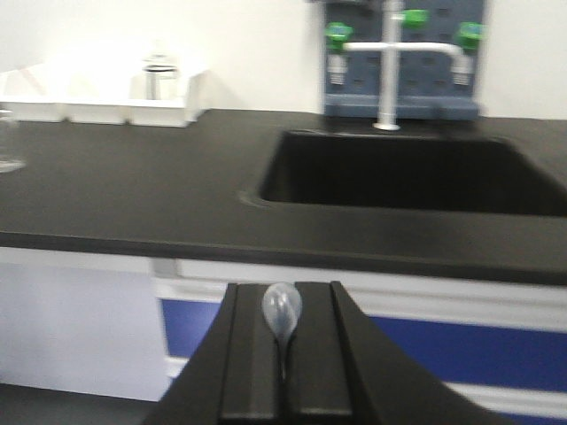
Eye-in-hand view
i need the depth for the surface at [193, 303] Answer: ~24.7 inches
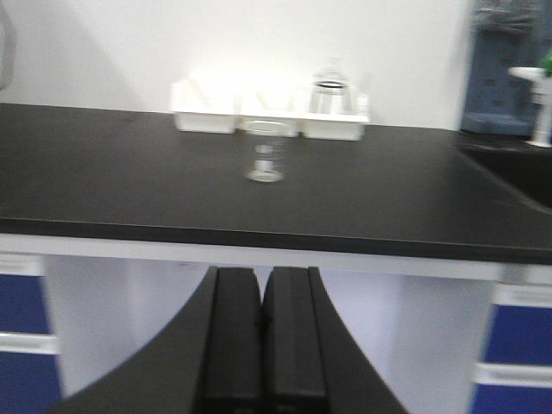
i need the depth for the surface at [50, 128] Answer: ~41.2 inches
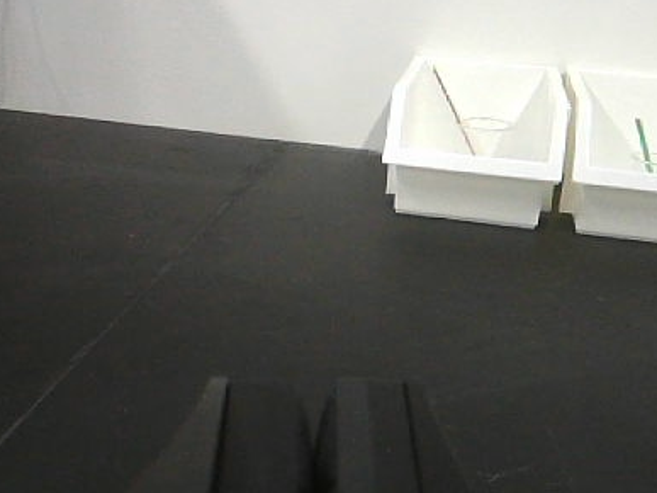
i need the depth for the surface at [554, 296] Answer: ~24.6 inches
